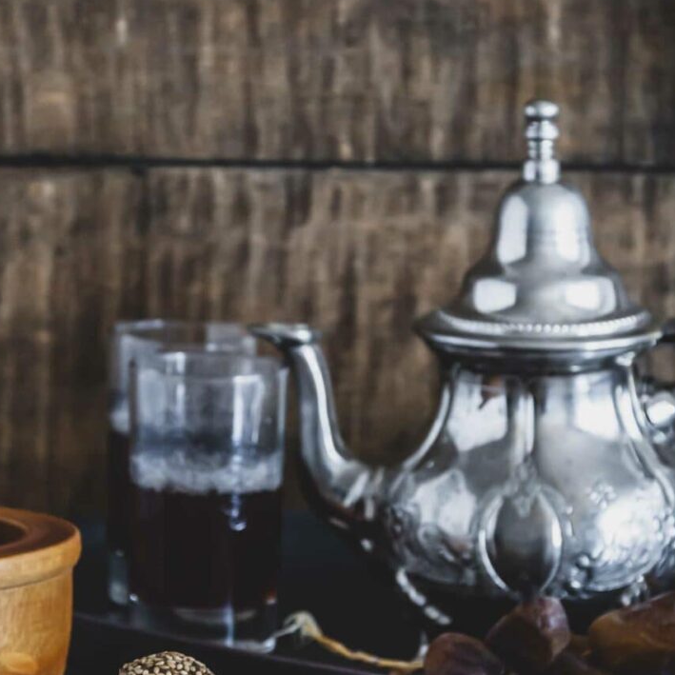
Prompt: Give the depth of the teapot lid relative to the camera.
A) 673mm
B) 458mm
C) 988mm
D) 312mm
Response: C

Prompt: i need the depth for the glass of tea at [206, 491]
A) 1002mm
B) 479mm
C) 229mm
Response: A

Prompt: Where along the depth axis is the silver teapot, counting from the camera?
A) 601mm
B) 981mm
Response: B

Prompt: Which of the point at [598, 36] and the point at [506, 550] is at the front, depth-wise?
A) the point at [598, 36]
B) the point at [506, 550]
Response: B

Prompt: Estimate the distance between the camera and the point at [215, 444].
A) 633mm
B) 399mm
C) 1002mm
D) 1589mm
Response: C

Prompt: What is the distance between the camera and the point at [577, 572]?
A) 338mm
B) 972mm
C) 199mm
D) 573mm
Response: B

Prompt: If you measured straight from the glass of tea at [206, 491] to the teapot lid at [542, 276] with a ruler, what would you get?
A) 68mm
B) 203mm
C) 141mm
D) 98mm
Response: C

